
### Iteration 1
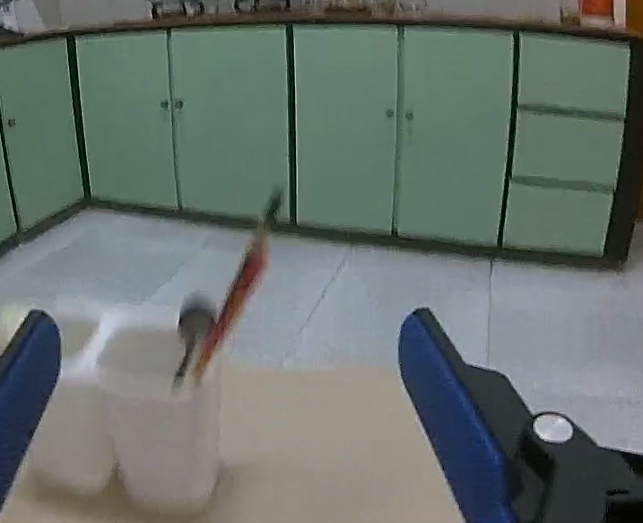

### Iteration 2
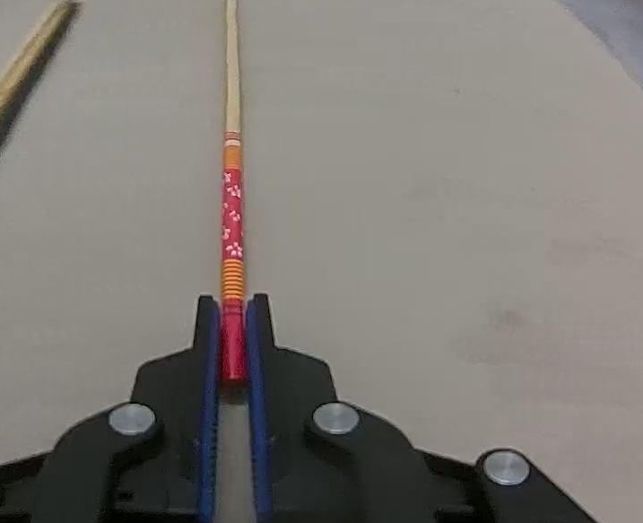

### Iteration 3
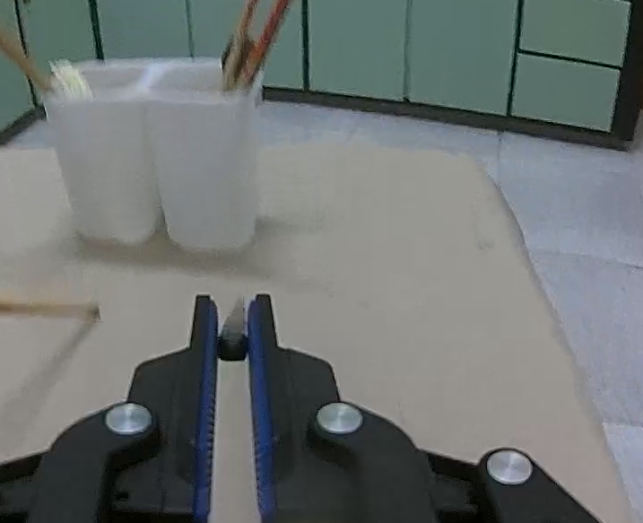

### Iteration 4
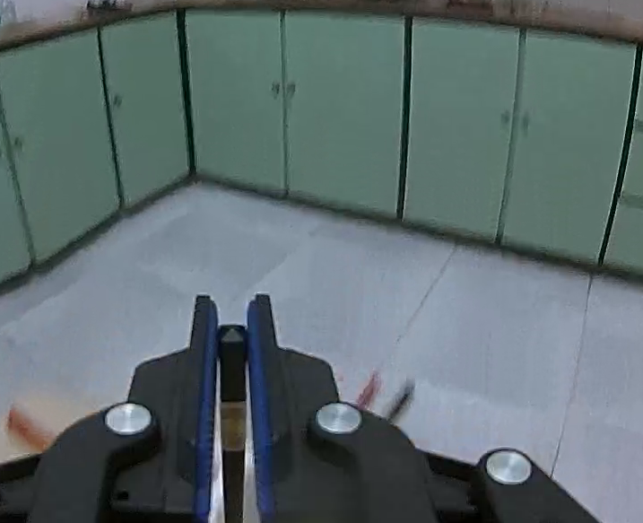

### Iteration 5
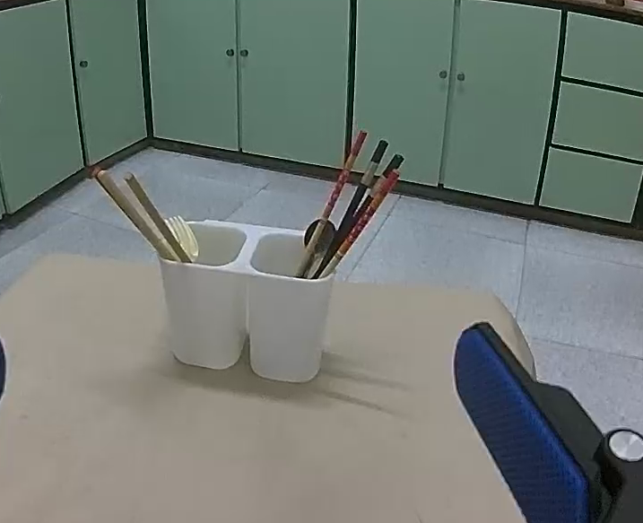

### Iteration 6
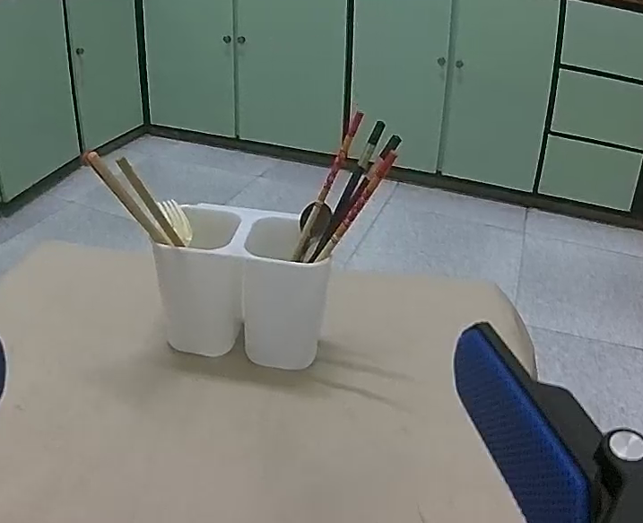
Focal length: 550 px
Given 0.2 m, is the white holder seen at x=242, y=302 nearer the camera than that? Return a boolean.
False
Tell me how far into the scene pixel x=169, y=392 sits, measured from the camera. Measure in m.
0.46 m
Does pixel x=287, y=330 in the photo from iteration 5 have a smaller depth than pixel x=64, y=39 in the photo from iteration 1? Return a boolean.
True
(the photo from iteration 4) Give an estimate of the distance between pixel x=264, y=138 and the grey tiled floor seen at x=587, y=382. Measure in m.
1.45 m
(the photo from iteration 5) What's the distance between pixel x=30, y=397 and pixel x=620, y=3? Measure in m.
1.92 m
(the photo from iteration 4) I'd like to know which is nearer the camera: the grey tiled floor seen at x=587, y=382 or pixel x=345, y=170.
The grey tiled floor seen at x=587, y=382
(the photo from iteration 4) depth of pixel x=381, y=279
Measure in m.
1.73 m
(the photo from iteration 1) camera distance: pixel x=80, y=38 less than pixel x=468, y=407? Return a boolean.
False
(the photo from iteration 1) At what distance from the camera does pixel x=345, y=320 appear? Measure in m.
1.53 m
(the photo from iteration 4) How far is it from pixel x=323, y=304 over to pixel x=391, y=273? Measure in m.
0.27 m
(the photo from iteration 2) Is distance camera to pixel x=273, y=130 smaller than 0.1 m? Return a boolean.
False
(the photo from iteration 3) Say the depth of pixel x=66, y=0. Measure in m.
1.82 m
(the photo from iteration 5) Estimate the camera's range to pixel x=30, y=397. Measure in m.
0.45 m
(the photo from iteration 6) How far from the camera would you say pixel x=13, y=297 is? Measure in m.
0.54 m
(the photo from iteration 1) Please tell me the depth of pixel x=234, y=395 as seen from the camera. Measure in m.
0.47 m
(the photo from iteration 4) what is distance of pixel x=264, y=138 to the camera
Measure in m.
2.08 m
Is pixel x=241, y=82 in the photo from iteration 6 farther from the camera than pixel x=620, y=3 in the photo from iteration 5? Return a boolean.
True
